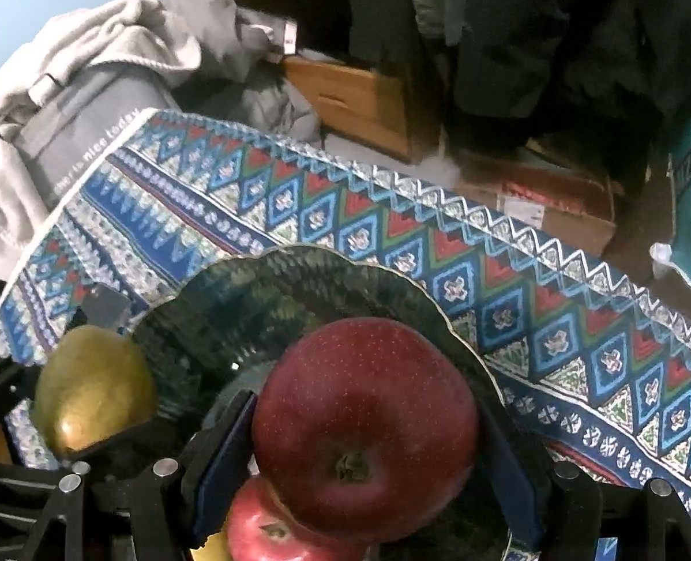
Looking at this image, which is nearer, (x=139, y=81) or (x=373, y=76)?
(x=139, y=81)

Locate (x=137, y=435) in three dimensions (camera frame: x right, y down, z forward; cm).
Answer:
(-8.5, 6.0, 11.6)

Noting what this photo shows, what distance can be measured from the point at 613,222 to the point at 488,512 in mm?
487

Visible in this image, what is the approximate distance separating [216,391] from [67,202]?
1.122 ft

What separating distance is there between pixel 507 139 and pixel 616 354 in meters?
0.550

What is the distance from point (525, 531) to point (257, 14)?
91.6cm

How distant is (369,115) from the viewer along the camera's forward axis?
2.213 ft

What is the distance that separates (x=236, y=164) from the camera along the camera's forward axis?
11.41 inches

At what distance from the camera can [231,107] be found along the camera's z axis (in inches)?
25.45

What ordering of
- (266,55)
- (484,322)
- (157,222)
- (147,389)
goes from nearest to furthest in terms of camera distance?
(147,389)
(484,322)
(157,222)
(266,55)

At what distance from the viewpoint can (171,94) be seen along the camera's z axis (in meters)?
0.431

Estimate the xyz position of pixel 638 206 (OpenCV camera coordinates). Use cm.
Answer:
(40.0, -11.2, 36.0)

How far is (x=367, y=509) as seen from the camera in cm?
7.2

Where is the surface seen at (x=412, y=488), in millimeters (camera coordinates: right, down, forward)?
(15, 49, 73)

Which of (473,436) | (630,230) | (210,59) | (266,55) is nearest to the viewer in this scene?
(473,436)

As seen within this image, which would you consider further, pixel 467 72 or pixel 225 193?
pixel 467 72

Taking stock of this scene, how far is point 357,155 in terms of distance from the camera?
0.783m

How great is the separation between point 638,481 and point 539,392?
0.280 feet

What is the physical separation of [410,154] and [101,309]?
626 mm

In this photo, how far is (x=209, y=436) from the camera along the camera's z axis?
0.082 m

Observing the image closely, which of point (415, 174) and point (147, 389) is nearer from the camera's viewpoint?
point (147, 389)

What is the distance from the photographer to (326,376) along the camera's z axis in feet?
0.277

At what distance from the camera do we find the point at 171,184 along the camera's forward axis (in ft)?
1.020
